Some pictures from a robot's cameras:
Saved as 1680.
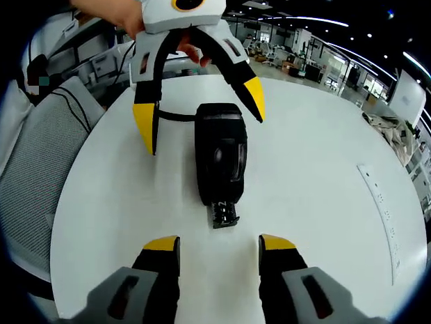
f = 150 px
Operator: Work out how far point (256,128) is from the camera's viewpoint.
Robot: 25.1 centimeters
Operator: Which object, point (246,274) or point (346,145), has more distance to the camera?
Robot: Point (346,145)
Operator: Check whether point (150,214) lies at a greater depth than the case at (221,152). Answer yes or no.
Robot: Yes
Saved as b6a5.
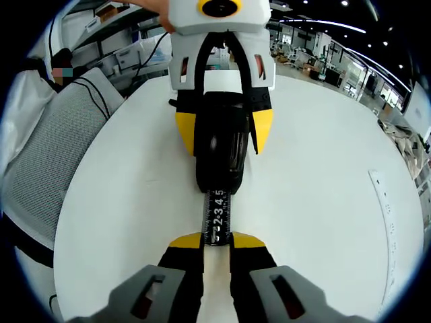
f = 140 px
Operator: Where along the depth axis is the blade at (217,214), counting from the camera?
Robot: 11.9 centimeters
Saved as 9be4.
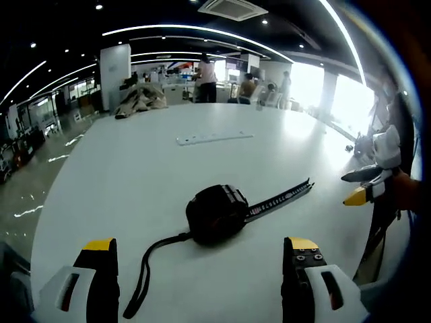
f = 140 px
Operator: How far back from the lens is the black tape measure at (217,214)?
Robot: 16.4 centimeters
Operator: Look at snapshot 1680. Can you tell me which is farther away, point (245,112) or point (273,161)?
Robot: Point (245,112)
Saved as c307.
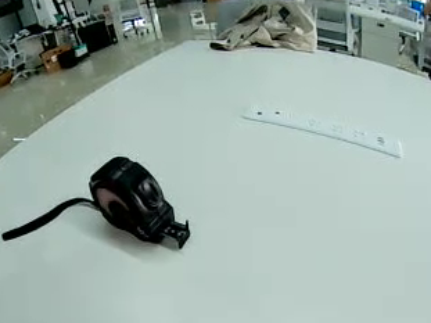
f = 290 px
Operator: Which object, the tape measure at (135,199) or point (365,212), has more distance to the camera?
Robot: Point (365,212)
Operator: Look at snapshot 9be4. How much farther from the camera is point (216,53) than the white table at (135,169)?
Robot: 490.2 centimeters
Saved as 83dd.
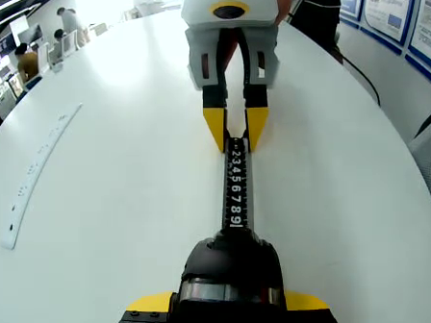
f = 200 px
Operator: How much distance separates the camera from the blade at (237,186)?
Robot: 17.7 centimeters
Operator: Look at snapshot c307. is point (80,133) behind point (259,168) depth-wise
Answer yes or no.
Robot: Yes
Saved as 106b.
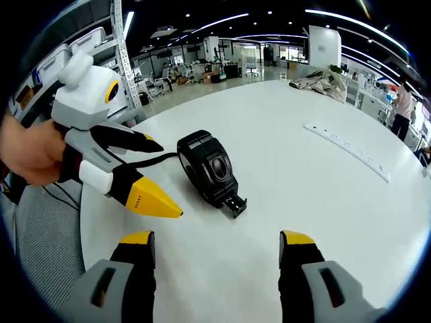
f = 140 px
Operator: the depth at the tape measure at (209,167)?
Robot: 15.7 centimeters
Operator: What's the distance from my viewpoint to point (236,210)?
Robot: 17.0 centimeters
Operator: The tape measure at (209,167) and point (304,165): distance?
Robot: 18.3 centimeters
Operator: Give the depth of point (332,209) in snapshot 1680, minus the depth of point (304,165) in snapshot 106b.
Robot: -8.1 centimeters
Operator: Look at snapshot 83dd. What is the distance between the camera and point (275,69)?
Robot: 17.6 centimeters
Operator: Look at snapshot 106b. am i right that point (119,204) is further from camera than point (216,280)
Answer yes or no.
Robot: Yes
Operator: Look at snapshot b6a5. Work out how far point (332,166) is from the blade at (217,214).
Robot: 19.4 centimeters
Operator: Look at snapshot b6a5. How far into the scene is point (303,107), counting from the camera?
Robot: 27.5 centimeters
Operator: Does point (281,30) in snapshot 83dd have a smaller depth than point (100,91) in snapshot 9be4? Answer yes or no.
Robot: Yes
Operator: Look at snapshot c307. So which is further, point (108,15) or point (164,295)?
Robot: Point (108,15)
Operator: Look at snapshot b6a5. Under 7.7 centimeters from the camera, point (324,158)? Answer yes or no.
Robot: No
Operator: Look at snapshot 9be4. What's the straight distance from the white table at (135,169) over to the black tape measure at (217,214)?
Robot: 26.2 centimeters
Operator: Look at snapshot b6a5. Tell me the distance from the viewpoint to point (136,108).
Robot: 28.1 centimeters
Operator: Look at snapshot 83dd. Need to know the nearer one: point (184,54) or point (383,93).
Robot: Point (184,54)
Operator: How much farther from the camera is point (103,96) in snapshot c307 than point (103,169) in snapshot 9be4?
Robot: 39.3 centimeters
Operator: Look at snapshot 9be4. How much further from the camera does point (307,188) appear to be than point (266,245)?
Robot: 10.1 centimeters
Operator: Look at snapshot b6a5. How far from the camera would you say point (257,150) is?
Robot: 14.6 centimeters
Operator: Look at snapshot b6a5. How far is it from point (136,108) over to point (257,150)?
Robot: 29.9 centimeters
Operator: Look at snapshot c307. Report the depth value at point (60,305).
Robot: 24.6 centimeters
